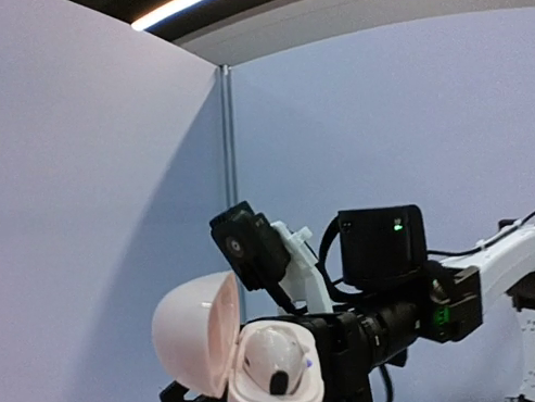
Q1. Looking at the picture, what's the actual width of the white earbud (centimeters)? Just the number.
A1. 1.3

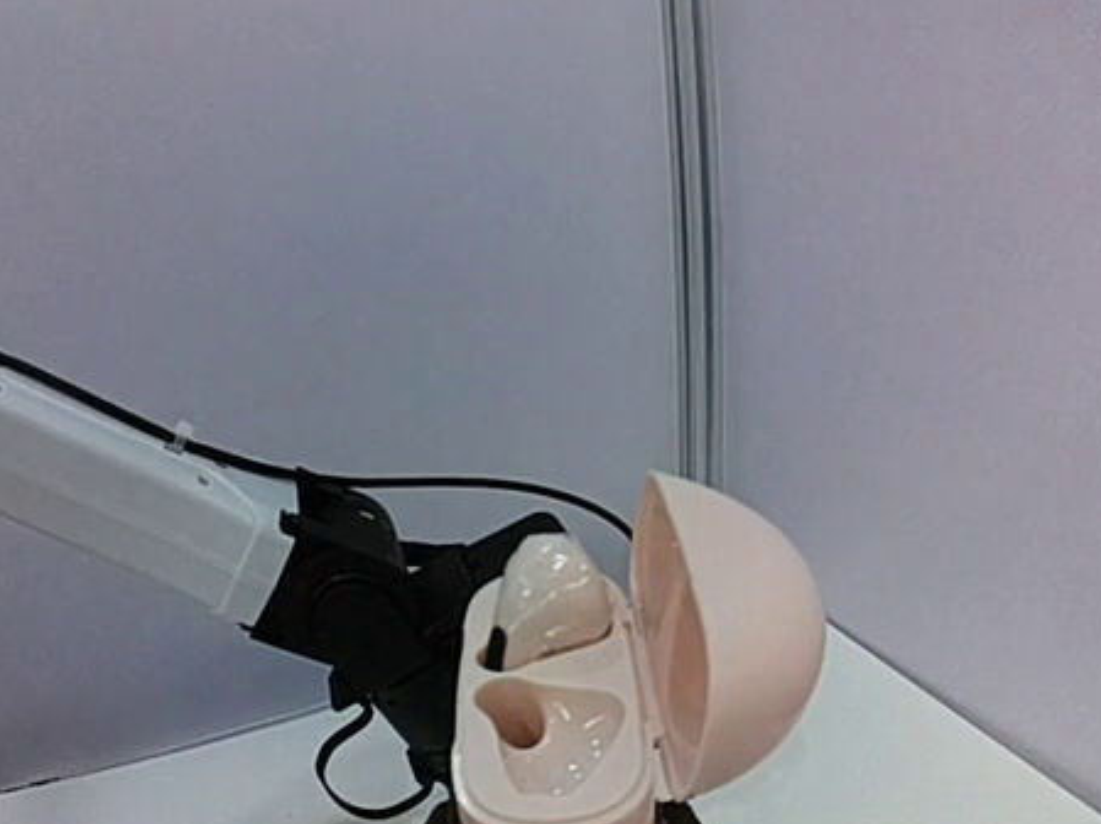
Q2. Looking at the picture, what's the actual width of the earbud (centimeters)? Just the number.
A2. 1.2

